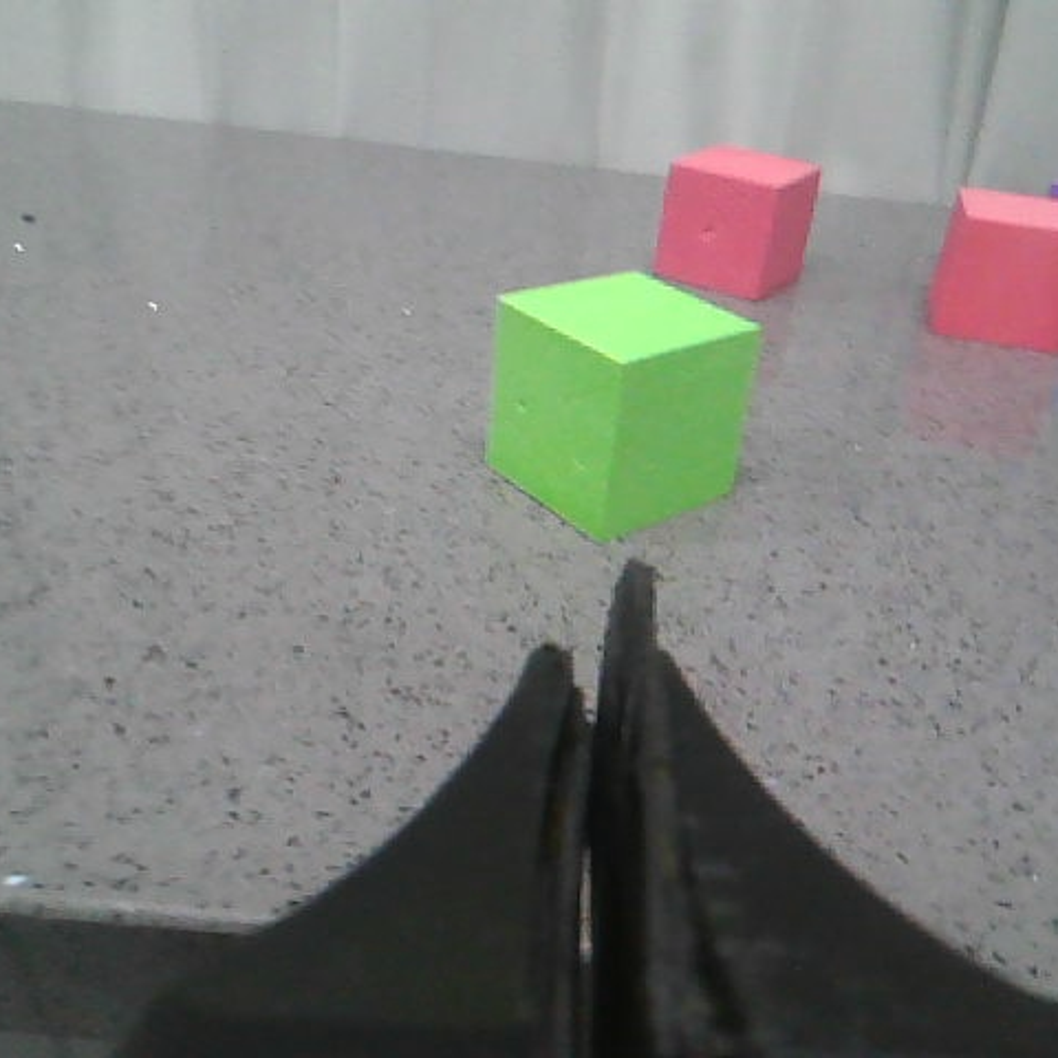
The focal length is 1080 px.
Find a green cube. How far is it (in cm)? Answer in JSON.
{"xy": [622, 375], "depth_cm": 30.4}
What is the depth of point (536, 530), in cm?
33.3
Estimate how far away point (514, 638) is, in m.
0.285
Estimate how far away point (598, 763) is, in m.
0.115
